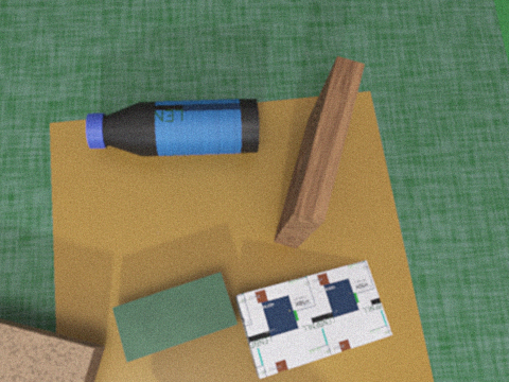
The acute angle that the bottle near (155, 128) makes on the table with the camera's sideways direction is 4°.
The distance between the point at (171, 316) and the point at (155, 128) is 150 mm.
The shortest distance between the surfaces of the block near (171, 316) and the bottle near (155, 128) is 101 mm.
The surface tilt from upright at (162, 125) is 73°.
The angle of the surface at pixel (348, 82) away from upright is 90°.
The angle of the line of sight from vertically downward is 16°.
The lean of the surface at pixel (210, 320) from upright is 90°.
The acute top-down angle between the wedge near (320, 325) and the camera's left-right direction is 16°.
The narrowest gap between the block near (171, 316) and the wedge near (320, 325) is 5 mm.
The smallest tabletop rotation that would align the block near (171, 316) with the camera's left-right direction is 19°.
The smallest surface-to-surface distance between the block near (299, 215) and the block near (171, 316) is 54 mm.
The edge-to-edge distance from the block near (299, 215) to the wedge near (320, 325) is 25 mm.
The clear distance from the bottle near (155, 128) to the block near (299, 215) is 35 mm.
